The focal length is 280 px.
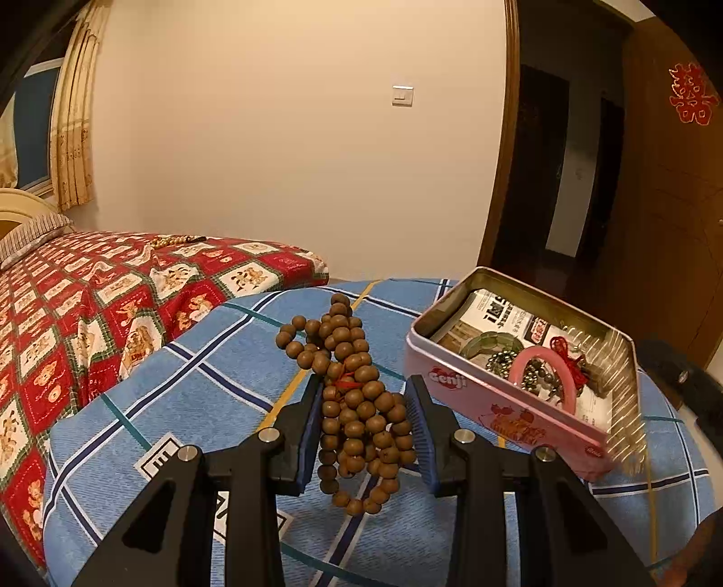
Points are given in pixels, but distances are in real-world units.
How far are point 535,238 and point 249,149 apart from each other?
2.687 m

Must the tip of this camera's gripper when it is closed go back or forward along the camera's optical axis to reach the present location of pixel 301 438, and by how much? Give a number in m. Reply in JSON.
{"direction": "back", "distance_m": 0.052}

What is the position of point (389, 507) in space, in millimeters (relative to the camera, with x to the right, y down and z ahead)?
(14, 108, 125)

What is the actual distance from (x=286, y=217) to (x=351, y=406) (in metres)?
1.362

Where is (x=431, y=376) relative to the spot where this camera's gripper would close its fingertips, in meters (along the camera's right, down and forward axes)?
(0.048, 0.011, 0.058)

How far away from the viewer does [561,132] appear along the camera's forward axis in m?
1.760

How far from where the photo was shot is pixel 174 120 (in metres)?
1.070

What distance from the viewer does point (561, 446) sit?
0.133 meters

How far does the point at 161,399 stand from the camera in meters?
0.149

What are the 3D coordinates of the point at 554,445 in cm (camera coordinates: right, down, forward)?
(12.6, 8.9, 13.7)

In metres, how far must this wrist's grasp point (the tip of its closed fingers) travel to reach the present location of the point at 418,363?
0.073

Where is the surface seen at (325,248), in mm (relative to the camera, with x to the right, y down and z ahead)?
(-192, -314, 1352)

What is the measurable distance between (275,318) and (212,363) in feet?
0.243

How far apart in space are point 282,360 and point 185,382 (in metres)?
0.079

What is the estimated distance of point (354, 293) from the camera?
11.67 inches

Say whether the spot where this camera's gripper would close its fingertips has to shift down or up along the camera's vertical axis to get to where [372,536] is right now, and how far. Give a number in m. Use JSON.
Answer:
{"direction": "down", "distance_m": 0.082}

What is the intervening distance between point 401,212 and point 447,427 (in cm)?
120.5

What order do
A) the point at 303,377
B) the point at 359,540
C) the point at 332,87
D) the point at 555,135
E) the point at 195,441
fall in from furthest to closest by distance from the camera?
the point at 555,135
the point at 332,87
the point at 303,377
the point at 195,441
the point at 359,540

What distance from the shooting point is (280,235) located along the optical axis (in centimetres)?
136.2

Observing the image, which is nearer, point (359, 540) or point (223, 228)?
point (359, 540)

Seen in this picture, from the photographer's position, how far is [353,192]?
1177mm

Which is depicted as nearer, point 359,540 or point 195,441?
point 359,540

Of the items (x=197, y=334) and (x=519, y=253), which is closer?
(x=197, y=334)

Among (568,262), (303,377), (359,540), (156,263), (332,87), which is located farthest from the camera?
(568,262)

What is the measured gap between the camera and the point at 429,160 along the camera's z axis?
102.8 cm

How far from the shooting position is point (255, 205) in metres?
1.297

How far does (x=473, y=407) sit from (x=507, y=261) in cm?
258.0
